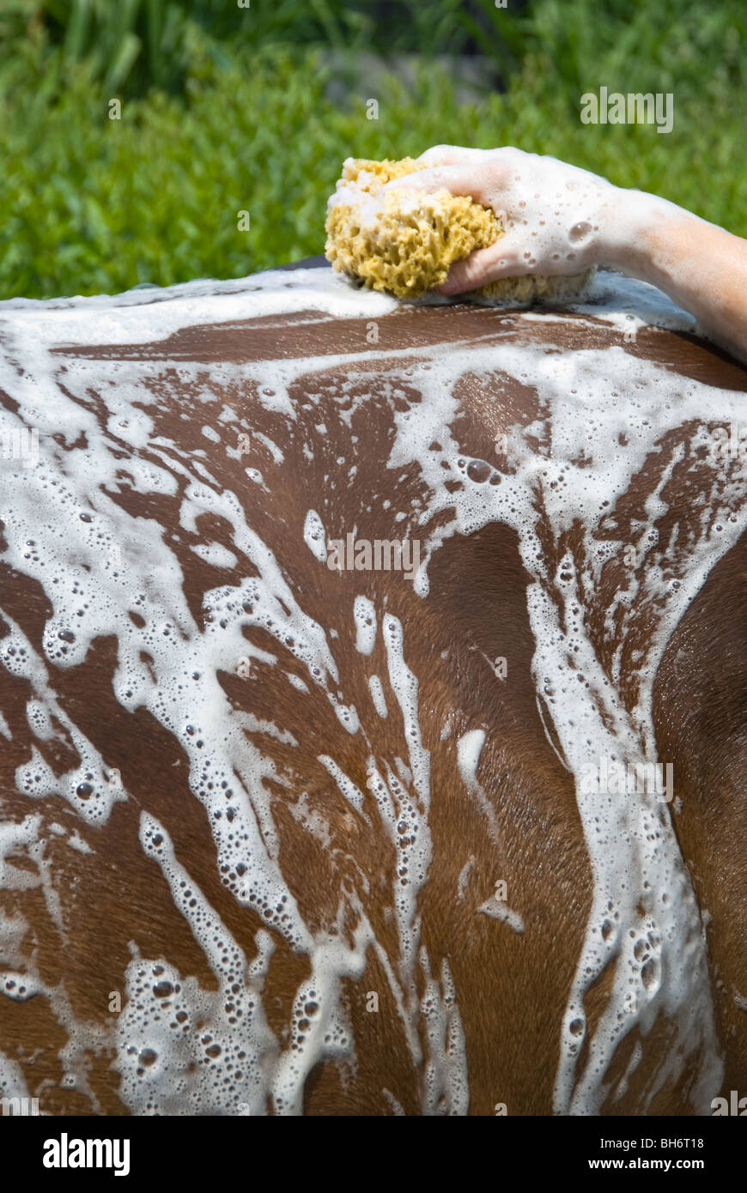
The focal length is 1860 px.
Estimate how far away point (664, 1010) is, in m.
1.004
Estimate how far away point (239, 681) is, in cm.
98.0
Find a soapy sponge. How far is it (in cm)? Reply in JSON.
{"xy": [418, 236], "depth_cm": 111.0}
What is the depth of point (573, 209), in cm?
110.7
